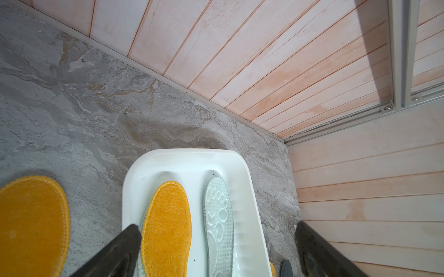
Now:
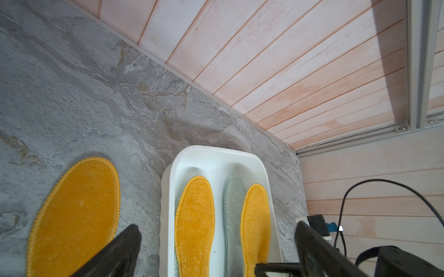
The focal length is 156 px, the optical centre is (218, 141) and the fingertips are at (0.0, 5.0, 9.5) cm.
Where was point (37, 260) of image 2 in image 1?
out of view
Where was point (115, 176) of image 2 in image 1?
[60, 195]
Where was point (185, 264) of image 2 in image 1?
out of view
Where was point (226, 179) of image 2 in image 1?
[204, 179]
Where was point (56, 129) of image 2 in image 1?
out of view
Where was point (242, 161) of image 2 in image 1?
[221, 159]
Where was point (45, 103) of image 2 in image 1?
out of view
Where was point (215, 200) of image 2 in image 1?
[192, 205]
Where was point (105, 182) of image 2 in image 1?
[46, 204]
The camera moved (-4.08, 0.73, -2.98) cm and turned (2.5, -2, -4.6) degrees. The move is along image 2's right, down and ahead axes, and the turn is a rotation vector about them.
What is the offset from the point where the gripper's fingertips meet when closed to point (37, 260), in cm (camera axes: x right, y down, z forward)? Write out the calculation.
Same point in image 1: out of view, so can't triangulate
Depth ≈ 15.9 cm
Right of the camera ≈ -18.6 cm
Down from the camera ≈ 11.5 cm
From the fingertips = (right, down, depth) − fingertips = (-18.6, 11.5, 15.9) − (0.0, 5.0, 9.5) = (-18.6, 6.5, 6.4) cm
Between the fingers? no
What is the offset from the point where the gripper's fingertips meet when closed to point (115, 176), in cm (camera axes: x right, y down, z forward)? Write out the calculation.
Same point in image 1: (60, 195)
Lens distortion: small
Without the rotation = (60, 195) rotated by (-2.5, 2, 4.6) degrees = (65, 188)
Disparity in x = 65 − 115 = -50 px
Pixels from centre = 65 − 218 = -153 px
Depth = (focal length × move right − pixels from centre × move ahead) ÷ disparity = (156 × (-4.08) − (-153) × (-2.98)) ÷ (-50) = (-636.48 − 455.94) ÷ (-50) = -1092.42 ÷ (-50) = 21.8 cm
Right of the camera ≈ -14.4 cm
Down from the camera ≈ 4.6 cm
From the fingertips = (right, down, depth) − fingertips = (-14.4, 4.6, 21.8) − (0.0, 5.0, 9.5) = (-14.4, -0.4, 12.3) cm
Between the fingers? no
